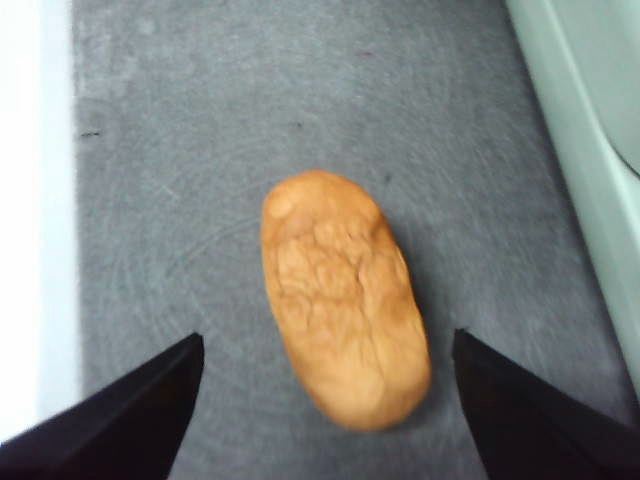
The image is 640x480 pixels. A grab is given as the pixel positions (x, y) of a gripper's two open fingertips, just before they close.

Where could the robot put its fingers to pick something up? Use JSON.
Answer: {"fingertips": [[251, 326], [423, 274]]}

